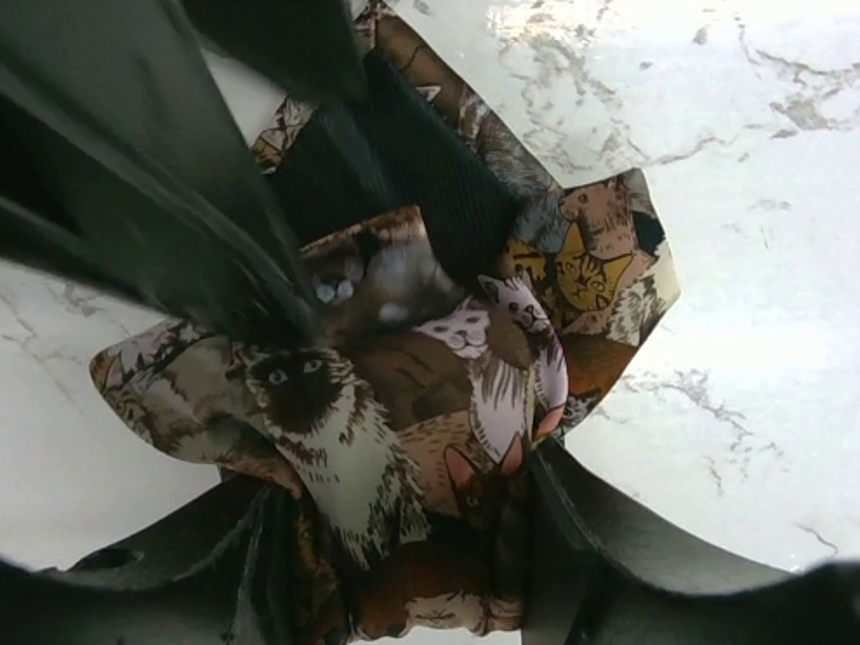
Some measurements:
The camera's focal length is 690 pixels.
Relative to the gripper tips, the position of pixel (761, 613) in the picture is lower.
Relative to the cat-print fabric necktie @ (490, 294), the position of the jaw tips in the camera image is lower.
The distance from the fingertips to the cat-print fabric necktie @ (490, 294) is 39 mm.
